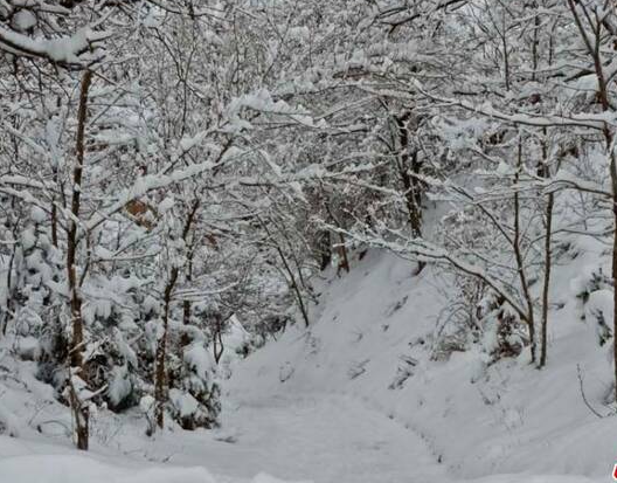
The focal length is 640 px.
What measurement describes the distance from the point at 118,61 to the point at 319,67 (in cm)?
324

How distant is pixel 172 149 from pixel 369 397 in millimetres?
6931

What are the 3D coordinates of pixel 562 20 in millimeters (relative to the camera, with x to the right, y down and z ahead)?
(2633, -2289, 6566)

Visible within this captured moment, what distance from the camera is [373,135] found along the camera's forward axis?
559 inches

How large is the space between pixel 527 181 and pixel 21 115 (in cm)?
458

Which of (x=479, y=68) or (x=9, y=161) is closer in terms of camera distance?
(x=9, y=161)

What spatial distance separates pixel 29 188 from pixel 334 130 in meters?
3.99

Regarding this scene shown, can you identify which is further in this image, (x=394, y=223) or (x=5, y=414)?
(x=394, y=223)

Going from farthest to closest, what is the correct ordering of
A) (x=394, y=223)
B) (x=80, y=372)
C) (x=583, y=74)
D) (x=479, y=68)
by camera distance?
1. (x=394, y=223)
2. (x=479, y=68)
3. (x=583, y=74)
4. (x=80, y=372)

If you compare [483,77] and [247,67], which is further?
[247,67]

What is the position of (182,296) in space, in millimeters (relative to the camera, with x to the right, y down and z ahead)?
(-1519, 665, 7849)

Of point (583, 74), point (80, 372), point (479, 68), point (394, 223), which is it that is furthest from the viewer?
point (394, 223)

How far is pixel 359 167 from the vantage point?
7.67m

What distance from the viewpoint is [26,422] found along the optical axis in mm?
5937

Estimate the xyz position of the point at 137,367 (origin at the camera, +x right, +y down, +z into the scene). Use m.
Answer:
(-2.32, 1.71, 8.81)

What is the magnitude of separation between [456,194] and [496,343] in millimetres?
2843

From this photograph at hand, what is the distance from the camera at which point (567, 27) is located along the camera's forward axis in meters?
7.40

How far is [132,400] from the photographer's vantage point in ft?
28.1

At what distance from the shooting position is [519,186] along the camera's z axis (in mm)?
4798

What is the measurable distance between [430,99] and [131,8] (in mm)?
2383

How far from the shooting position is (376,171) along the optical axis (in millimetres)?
18845

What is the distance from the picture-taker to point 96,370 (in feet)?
26.5

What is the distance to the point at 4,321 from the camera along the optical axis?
7689mm
